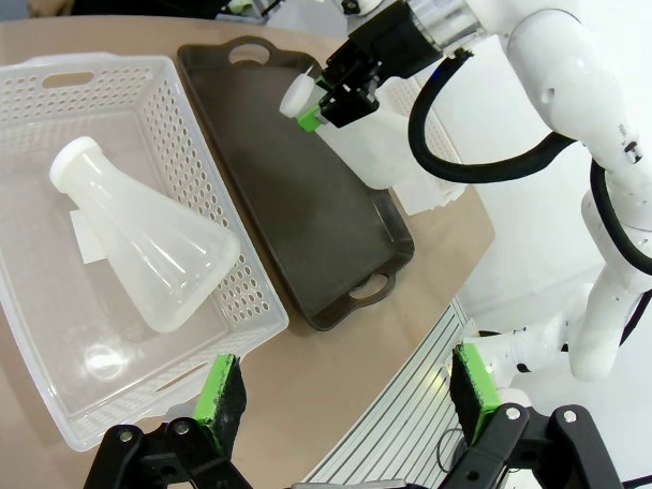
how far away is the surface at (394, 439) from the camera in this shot 26.4 inches
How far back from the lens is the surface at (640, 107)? 42.2 inches
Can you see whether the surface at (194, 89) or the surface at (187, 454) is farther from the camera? The surface at (194, 89)
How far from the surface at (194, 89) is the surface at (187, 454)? 17.3 inches
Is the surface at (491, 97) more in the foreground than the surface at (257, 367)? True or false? False
